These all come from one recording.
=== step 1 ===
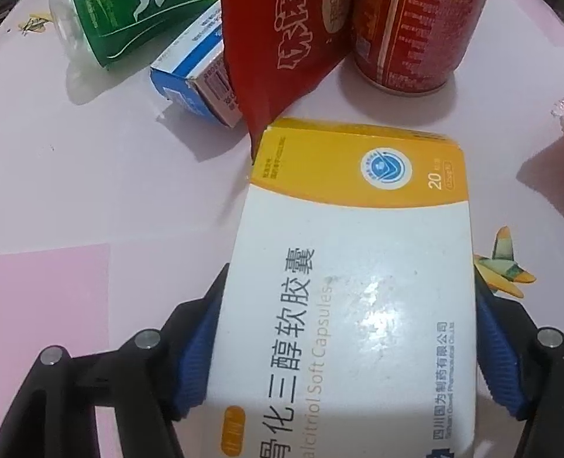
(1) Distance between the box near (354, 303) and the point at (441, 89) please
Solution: As the crow flies, the box near (354, 303) to the point at (441, 89) is 6in.
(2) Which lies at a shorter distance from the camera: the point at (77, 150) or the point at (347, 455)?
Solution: In the comparison between the point at (77, 150) and the point at (347, 455), the closer to the camera is the point at (347, 455).
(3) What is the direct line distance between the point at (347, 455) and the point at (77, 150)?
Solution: A string stretched from the point at (347, 455) to the point at (77, 150) would measure 8in.
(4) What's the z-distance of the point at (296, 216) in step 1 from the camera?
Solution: The point at (296, 216) in step 1 sits 4in from the camera.
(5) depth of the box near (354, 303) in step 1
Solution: The box near (354, 303) in step 1 is at a depth of 4in.
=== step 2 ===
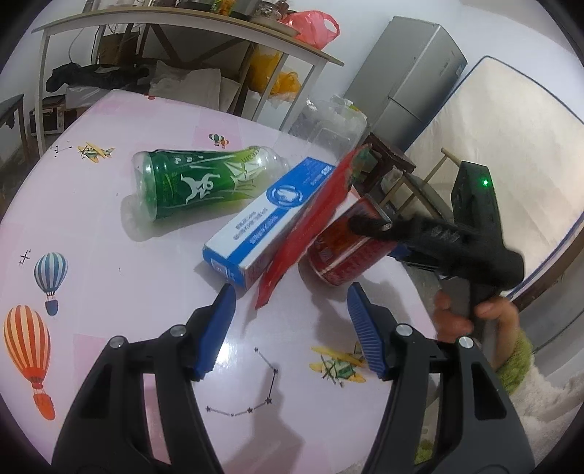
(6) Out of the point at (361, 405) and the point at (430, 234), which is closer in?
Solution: Checking the point at (361, 405) against the point at (430, 234), the one with less depth is the point at (430, 234).
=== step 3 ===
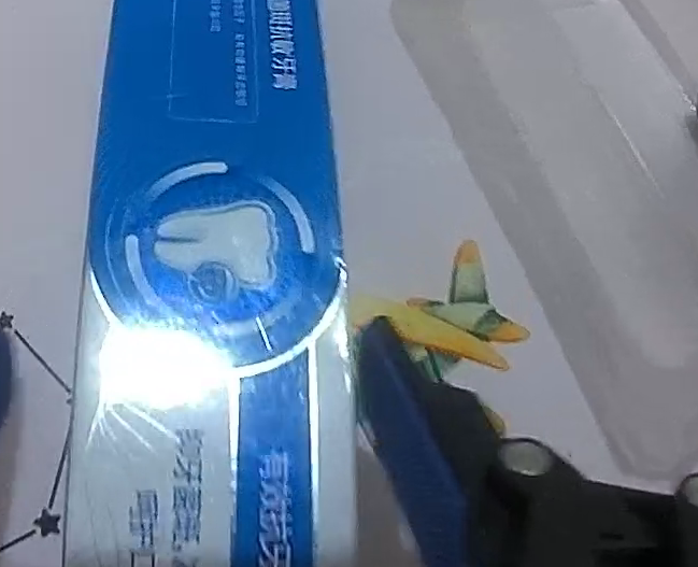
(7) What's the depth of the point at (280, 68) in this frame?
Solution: Relative to the camera, the point at (280, 68) sits at a depth of 5in.
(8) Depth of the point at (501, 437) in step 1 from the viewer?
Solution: The camera sees the point at (501, 437) in step 1 at a depth of 4in.
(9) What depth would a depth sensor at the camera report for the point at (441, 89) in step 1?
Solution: The point at (441, 89) in step 1 is at a depth of 7in.
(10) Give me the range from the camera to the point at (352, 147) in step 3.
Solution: From the lens, the point at (352, 147) in step 3 is about 6in away.
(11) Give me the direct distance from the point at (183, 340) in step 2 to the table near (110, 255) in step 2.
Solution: In the real scene, the point at (183, 340) in step 2 and the table near (110, 255) in step 2 are separated by 6in, point to point.
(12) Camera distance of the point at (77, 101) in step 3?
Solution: The depth of the point at (77, 101) in step 3 is 6in.
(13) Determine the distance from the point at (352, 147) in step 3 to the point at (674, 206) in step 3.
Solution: The segment joining the point at (352, 147) in step 3 and the point at (674, 206) in step 3 has a length of 4in.
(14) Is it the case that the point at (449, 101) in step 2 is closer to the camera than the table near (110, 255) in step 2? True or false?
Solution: False
